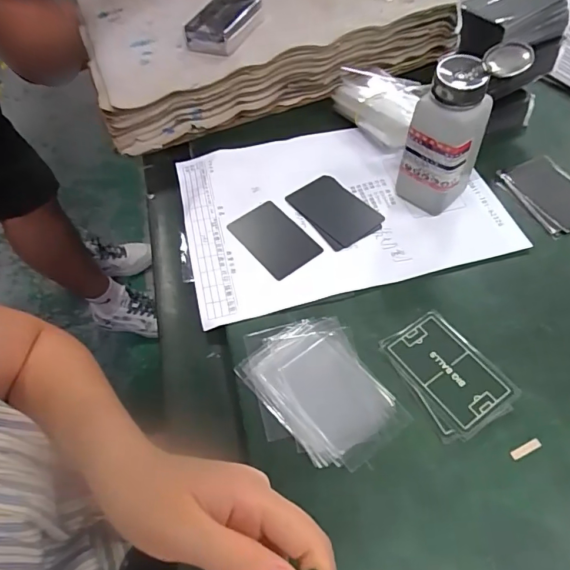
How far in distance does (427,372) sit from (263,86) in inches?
14.12

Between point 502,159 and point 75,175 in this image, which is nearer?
point 502,159

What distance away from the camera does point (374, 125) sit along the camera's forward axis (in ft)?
1.60

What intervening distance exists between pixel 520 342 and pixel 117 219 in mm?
1450

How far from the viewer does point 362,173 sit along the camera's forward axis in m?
0.47

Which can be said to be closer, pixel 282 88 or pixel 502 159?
pixel 502 159

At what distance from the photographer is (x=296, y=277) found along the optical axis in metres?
0.40

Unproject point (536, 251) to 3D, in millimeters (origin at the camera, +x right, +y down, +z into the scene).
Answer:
(222, -30, 397)

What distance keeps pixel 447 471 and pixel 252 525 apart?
15.6 cm

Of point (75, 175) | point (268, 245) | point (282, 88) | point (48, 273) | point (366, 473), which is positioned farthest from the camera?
point (75, 175)

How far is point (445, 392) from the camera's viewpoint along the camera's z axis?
329mm

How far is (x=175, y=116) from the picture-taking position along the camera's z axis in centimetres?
48.7

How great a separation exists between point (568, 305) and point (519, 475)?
146 millimetres

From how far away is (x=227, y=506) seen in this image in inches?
8.29

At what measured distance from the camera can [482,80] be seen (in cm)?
33.3

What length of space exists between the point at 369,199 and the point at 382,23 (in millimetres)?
221

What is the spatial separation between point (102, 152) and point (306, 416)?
1843mm

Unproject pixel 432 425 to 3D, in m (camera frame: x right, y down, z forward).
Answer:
(0.104, 0.099, 0.318)

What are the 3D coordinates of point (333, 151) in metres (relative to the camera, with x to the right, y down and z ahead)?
(0.053, -0.146, 0.494)

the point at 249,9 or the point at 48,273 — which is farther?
the point at 48,273

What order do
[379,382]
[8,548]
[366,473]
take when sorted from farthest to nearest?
[379,382]
[366,473]
[8,548]

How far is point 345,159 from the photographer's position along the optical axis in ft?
1.59

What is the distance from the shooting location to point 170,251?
0.44 metres
